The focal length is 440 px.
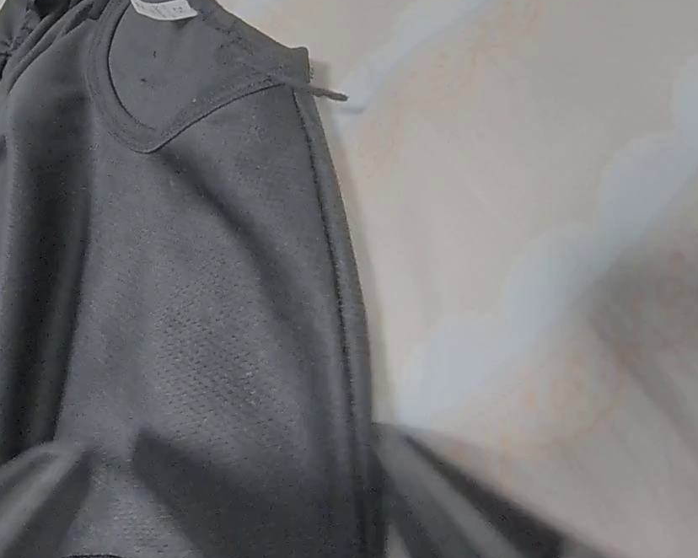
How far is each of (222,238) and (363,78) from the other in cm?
6.4

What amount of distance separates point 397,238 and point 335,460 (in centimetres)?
5.2

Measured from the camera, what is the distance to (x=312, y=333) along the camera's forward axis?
0.099 m

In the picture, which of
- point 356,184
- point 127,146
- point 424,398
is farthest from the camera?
point 127,146

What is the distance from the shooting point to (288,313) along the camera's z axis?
102 millimetres

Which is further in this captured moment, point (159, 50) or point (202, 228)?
point (159, 50)

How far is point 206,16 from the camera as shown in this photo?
6.34 inches

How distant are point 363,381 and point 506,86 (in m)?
0.081

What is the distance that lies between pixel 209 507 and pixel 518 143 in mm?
111

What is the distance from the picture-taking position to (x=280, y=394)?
0.098m

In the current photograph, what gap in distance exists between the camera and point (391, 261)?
10.6 cm

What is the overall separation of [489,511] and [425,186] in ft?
0.236

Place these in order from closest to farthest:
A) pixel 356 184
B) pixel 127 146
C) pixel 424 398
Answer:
pixel 424 398 < pixel 356 184 < pixel 127 146

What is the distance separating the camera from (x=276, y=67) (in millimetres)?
130

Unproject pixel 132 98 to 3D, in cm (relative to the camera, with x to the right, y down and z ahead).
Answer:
(-8.9, -7.7, 16.0)

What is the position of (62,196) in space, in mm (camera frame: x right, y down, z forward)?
(-113, -31, 148)

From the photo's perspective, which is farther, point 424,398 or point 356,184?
point 356,184

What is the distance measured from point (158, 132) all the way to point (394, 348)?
0.113 metres

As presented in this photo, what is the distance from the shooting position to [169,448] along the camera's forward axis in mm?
100

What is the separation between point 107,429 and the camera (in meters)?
0.109

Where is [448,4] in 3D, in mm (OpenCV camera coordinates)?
(35, -83, 124)

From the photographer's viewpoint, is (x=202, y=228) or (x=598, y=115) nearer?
(x=598, y=115)

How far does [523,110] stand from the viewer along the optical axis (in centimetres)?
10.6
